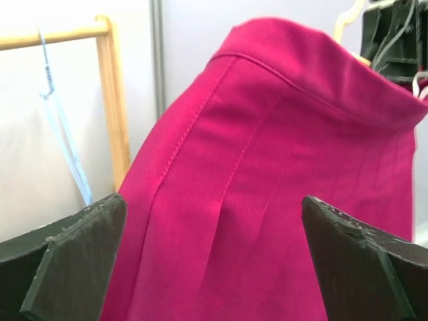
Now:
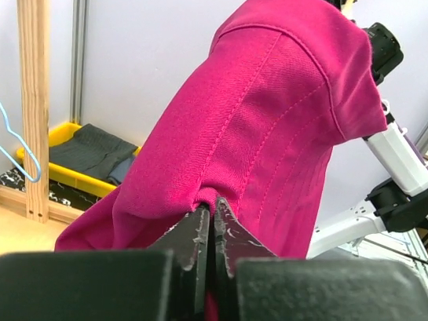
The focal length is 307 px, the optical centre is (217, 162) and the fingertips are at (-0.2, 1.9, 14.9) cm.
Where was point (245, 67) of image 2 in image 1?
[202, 91]
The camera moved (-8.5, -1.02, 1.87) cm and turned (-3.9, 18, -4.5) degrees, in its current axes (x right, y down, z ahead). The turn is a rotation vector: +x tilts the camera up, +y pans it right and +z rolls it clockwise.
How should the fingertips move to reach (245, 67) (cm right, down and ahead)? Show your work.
Same point in image 1: (202, 91)
Lens distortion: small
Without the rotation = (202, 91) rotated by (3.9, -18, 4.5) degrees = (106, 58)
Parallax in x = 106 − 245 = -139 px
Pixels from centre = 106 − 217 = -111 px
Depth = (focal length × move right − pixels from centre × move ahead) / parallax = (307 × (-8.5) − (-111) × 1.87) / (-139) = (-2609.5 − (-207.57)) / (-139) = -2401.93 / (-139) = 17.3 cm
Right of the camera = (x − centre x) × depth / focal length = (245 − 217) × 17.3 / 307 = 1.6 cm
Down from the camera = (y − centre y) × depth / focal length = (67 − 162) × 17.3 / 307 = -5.4 cm
From the fingertips = (right, down, depth) − fingertips = (1.6, -5.4, 17.3) − (-0.2, 1.9, 14.9) = (1.8, -7.3, 2.4) cm
Between the fingers? no
